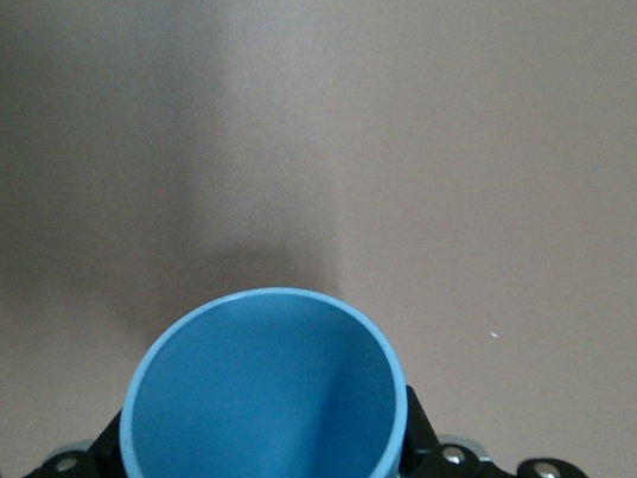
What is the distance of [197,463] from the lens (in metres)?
0.15

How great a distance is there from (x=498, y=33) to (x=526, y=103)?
0.04 metres

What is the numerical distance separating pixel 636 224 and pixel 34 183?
0.31 meters

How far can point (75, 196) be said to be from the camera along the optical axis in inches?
7.65

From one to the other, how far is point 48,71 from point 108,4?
41 millimetres

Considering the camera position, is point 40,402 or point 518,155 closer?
point 40,402

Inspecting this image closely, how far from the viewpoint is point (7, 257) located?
187 mm

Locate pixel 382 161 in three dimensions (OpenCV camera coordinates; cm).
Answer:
(3.2, -3.8, 22.8)

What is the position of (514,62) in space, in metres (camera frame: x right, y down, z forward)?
(0.104, -0.094, 0.245)

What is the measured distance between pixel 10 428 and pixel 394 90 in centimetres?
22.9

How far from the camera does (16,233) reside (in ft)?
0.62

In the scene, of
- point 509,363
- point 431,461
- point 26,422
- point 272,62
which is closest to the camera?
point 431,461

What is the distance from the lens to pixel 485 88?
24.1 centimetres

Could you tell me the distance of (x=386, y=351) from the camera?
0.13 metres

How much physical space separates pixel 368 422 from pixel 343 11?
18.8 cm

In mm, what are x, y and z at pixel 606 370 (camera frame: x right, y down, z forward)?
(158, 72, 253)

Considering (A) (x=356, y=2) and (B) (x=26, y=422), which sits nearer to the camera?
(B) (x=26, y=422)

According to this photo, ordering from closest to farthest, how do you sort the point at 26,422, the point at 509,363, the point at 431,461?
the point at 431,461 < the point at 26,422 < the point at 509,363

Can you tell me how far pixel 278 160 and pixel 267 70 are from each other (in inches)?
1.70

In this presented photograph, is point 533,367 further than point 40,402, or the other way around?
point 533,367

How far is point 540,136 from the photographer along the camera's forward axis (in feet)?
0.81

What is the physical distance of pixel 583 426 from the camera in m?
0.25

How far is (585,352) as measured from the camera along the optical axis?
25.1 centimetres
